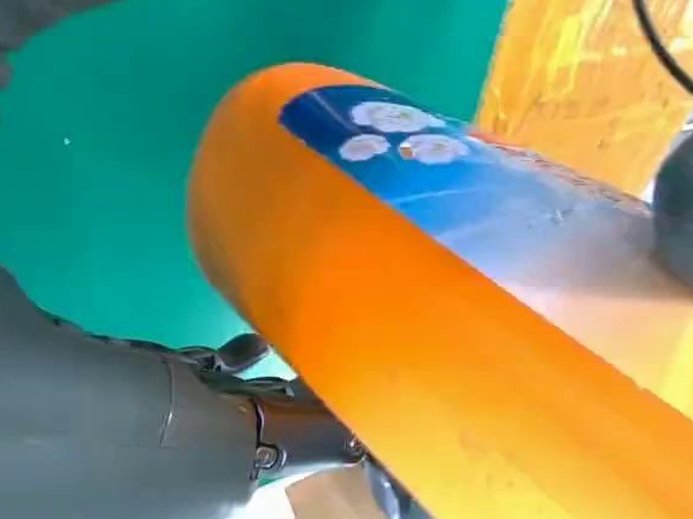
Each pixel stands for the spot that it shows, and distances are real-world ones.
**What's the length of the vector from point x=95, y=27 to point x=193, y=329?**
28.3 centimetres

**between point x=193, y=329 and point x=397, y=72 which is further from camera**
point x=193, y=329

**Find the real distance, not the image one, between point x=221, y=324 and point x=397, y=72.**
27.9 centimetres

